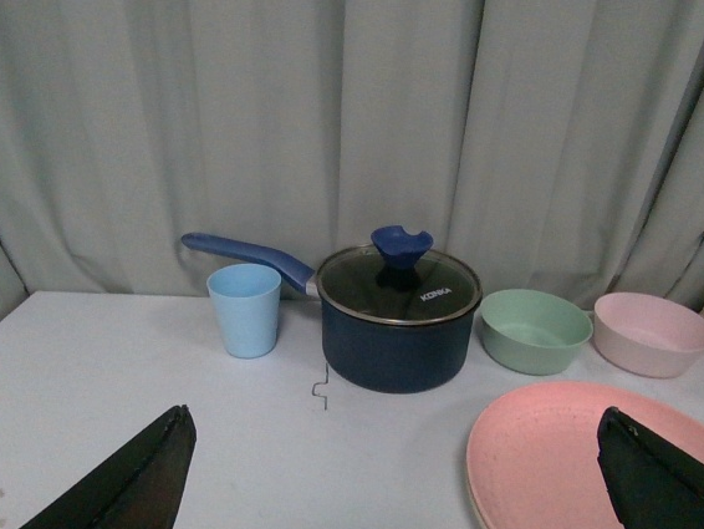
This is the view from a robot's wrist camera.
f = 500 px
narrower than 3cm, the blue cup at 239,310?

no

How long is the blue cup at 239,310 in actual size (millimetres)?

102mm.

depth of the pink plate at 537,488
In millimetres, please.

I'd say 391mm.

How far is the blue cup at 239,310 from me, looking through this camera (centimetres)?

Roughly 49.8cm from the viewpoint.

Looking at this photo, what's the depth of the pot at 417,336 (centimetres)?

Roughly 45.5cm from the viewpoint.

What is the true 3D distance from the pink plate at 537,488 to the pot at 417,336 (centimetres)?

Approximately 15.8cm.

